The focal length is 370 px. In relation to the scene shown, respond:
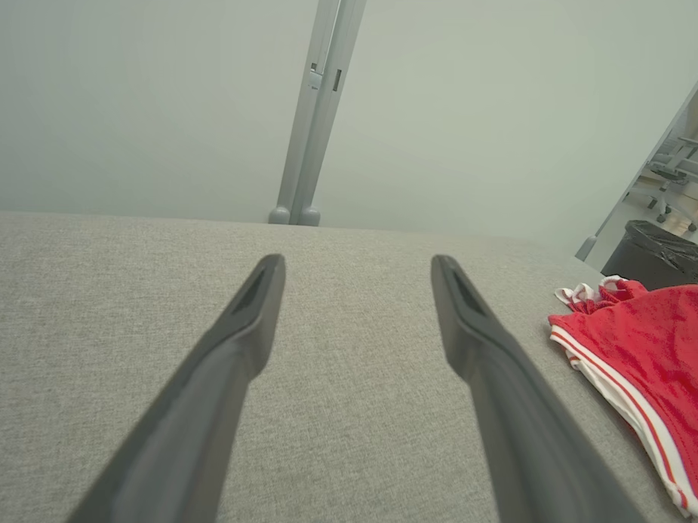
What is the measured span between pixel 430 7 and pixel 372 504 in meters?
0.689

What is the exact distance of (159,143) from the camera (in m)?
0.556

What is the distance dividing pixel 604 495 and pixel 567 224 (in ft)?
3.877

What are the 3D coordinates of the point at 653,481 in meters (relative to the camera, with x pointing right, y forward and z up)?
(0.204, 0.243, -0.148)

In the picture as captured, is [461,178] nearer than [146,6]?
No

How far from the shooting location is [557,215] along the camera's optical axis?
3.340 ft

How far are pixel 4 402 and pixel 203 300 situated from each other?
11.6cm

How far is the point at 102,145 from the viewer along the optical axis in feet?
1.728

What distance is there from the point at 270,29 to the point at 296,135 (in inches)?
6.50

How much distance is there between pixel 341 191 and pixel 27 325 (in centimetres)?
58.5

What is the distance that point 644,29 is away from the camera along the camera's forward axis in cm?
75.9

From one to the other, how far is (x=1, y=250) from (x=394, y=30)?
1.972 feet

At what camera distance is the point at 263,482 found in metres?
0.172

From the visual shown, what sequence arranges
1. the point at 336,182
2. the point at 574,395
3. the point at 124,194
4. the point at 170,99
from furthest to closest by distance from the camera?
the point at 336,182
the point at 124,194
the point at 170,99
the point at 574,395

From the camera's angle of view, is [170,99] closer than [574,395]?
No

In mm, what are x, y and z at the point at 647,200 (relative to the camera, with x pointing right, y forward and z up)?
(2652, 3181, 545)

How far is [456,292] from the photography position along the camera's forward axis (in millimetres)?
88

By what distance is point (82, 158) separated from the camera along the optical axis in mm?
528

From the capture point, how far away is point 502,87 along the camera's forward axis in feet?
2.377

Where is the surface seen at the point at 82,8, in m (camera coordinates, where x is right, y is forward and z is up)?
(-0.333, 0.429, 0.317)

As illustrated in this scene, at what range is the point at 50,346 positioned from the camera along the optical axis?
19.6cm

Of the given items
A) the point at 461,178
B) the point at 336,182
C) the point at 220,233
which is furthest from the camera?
the point at 461,178

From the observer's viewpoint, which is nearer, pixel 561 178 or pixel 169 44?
pixel 169 44
